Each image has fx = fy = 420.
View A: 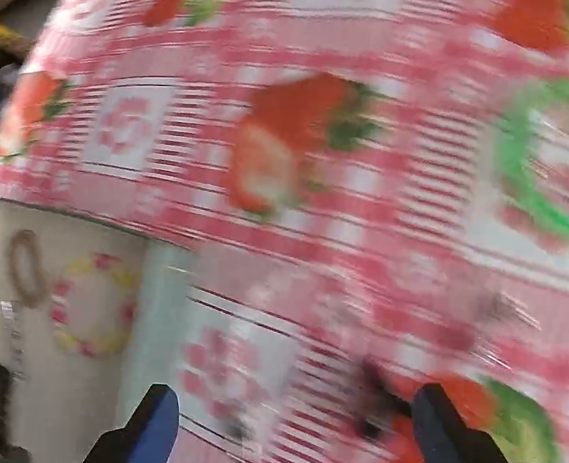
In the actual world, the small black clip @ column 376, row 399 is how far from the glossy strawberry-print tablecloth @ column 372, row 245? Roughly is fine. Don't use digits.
seven centimetres
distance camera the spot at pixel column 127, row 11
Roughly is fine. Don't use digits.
thirty centimetres
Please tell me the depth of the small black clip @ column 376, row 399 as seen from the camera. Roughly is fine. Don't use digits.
seventeen centimetres
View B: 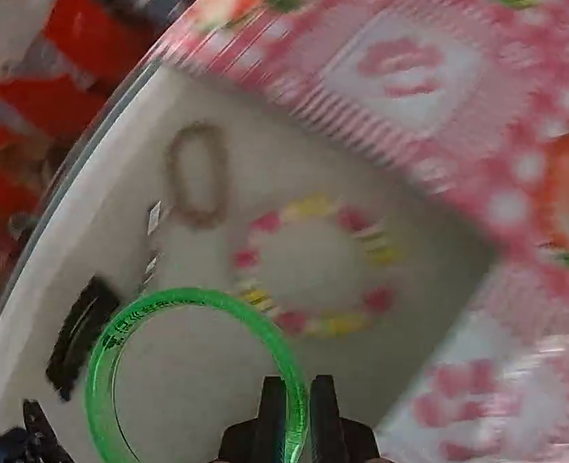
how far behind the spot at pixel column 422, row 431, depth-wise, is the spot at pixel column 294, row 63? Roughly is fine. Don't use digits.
eight centimetres
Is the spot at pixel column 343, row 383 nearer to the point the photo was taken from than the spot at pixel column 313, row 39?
yes
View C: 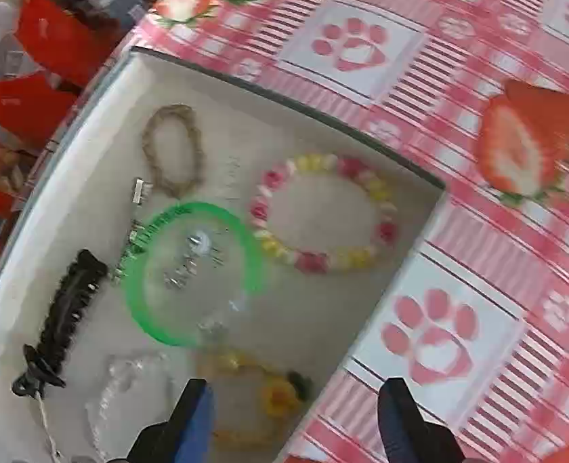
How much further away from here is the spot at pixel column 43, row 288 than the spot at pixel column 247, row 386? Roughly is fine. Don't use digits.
five centimetres
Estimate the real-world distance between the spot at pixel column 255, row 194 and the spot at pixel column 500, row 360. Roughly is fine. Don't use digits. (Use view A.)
fourteen centimetres
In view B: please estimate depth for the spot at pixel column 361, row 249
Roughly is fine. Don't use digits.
eighteen centimetres
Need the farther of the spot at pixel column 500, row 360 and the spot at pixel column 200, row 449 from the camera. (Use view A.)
the spot at pixel column 200, row 449
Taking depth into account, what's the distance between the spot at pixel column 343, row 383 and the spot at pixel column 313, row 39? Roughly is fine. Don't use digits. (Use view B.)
twenty centimetres
